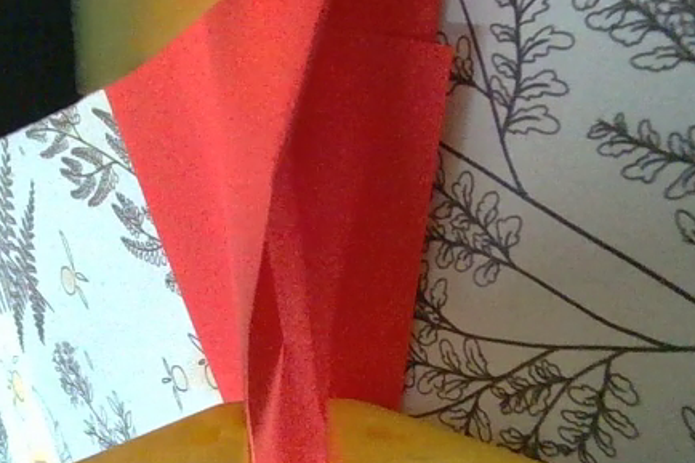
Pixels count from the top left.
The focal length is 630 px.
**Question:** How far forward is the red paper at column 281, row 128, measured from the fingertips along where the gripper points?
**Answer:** 13 millimetres

